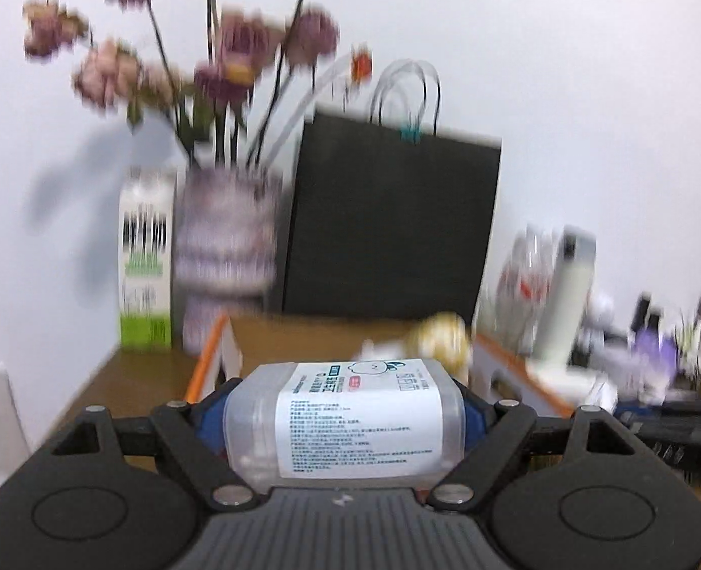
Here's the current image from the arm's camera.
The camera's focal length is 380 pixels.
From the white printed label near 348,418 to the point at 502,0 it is 74 centimetres.
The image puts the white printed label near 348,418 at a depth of 10 centimetres.
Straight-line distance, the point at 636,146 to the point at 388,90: 58 centimetres.
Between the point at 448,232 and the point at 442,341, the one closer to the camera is the point at 442,341.
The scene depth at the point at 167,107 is 36 centimetres.
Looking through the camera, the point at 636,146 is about 61 centimetres away.
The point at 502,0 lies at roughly 50 centimetres from the camera.
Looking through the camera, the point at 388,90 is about 52 centimetres away.
